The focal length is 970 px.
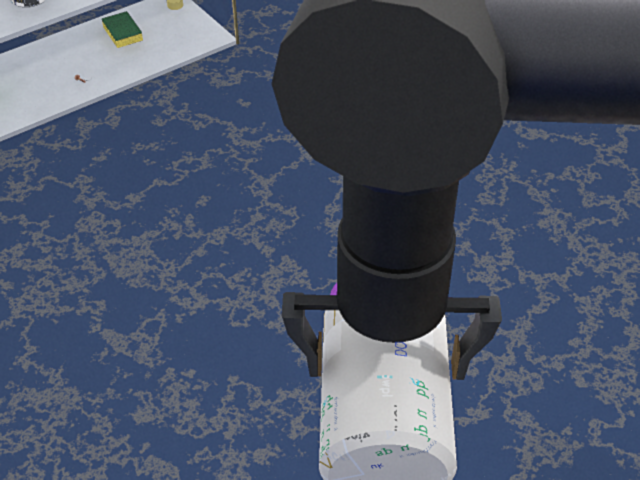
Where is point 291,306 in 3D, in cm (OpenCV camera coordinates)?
(-1.8, 4.2, 61.6)

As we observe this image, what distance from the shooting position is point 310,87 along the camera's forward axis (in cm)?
43.5

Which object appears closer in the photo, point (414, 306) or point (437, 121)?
point (437, 121)

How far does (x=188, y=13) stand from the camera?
8.482ft

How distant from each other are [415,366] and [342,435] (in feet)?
0.222

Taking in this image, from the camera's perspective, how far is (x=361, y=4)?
0.397 metres

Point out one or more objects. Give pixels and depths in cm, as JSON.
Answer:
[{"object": "jar", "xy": [385, 406], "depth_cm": 60.7}]

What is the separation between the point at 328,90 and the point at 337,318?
272 mm

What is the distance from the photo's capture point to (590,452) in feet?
5.444

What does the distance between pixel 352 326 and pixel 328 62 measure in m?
0.214

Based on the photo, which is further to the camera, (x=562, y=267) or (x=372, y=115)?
(x=562, y=267)

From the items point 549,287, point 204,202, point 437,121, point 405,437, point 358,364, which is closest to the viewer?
point 437,121

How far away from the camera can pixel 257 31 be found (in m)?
2.544

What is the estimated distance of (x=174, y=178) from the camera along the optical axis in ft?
7.065

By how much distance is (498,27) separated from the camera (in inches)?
16.35

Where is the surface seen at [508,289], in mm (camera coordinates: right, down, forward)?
(371, 97, 1916)

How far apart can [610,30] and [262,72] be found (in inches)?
81.20

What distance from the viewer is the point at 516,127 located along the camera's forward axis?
2259 mm
